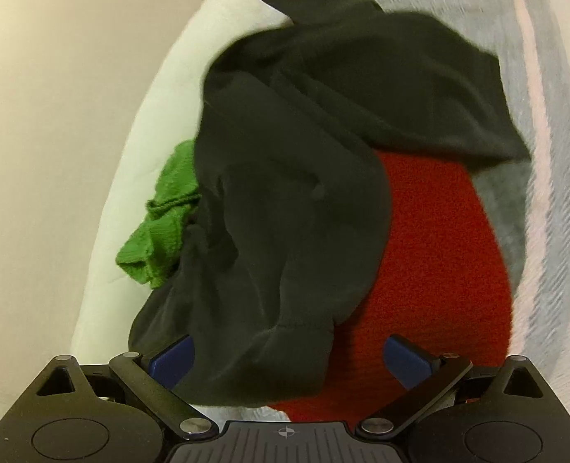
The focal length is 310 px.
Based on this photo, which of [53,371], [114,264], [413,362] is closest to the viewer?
[53,371]

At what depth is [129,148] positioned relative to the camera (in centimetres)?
60.6

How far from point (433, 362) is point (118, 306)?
605 millimetres

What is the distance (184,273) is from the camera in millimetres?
300

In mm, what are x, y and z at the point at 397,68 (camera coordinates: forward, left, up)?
(205, -86, 129)

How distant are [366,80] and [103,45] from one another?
0.764m

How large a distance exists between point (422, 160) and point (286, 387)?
0.622 feet

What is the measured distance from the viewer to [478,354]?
184 mm

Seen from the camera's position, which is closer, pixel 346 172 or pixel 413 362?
pixel 413 362

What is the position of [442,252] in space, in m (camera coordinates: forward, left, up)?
(0.203, -0.115, -0.013)

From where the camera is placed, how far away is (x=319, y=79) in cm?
22.1

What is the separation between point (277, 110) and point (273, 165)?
43mm

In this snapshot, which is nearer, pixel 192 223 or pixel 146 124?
pixel 192 223

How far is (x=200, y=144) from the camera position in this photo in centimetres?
27.2

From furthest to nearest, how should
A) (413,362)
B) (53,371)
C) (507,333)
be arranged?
(507,333)
(413,362)
(53,371)

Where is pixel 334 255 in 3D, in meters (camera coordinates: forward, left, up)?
(0.205, -0.033, -0.016)

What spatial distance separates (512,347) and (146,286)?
1.963ft

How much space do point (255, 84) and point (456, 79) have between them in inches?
6.71

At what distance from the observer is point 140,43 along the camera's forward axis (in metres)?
0.663

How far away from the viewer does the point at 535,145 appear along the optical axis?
23.6 cm

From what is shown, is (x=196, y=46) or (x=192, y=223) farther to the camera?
(x=196, y=46)

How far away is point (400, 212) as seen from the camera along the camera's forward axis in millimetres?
212

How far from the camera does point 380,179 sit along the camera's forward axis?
8.40 inches
